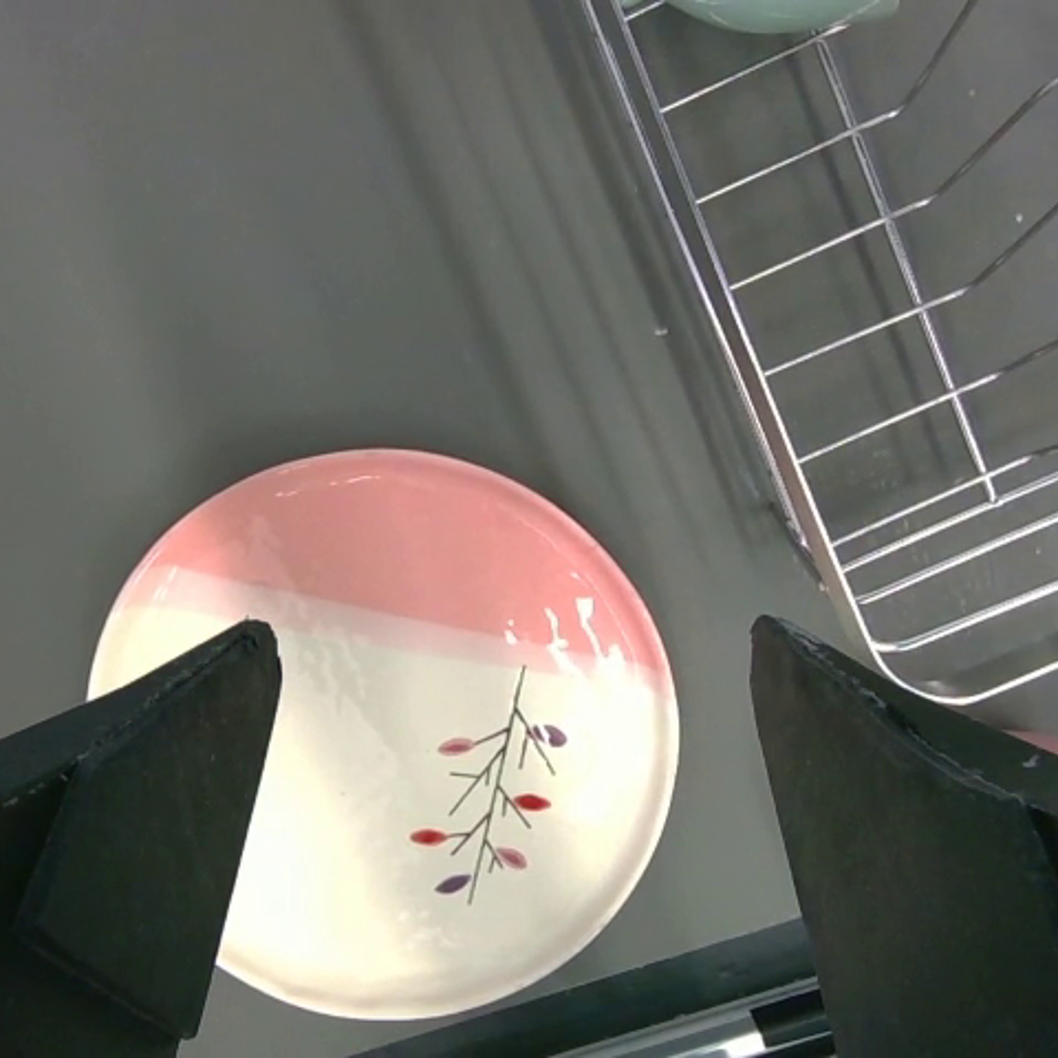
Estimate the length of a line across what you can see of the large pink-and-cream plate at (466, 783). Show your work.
Real size ≈ 20.9 cm
Edges: (281, 468), (526, 983)
Size in pixels = √((526 − 281)² + (983 − 468)²) = 570 px
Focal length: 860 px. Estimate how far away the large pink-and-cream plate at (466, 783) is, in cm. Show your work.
Depth = focal length × real size / size in pixels = 860 × 20.9 / 570 = 31.5 cm
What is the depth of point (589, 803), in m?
0.311
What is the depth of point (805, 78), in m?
0.288
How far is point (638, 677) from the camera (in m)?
0.305
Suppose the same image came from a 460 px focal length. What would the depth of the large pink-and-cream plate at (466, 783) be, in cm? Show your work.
Depth = focal length × real size / size in pixels = 460 × 20.9 / 570 = 16.9 cm
